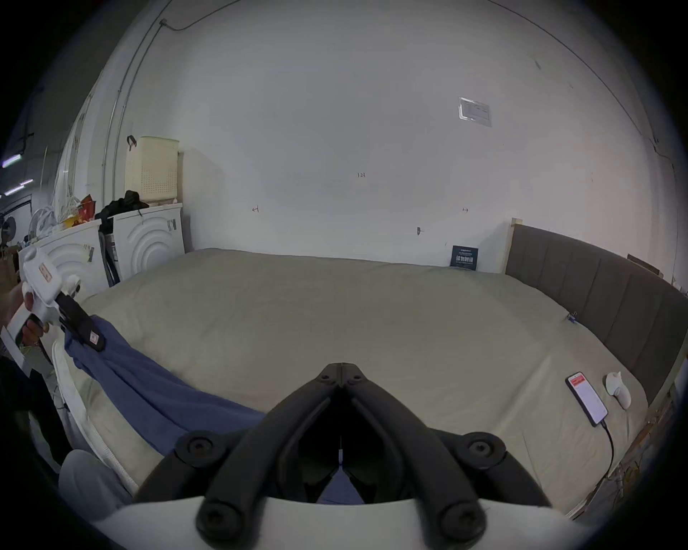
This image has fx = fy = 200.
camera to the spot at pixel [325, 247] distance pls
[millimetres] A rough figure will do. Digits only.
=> 1165
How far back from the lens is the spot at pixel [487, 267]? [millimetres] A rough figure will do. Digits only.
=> 1067
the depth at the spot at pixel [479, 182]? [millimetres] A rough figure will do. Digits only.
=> 919
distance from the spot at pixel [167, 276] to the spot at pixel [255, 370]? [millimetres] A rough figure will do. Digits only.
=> 770
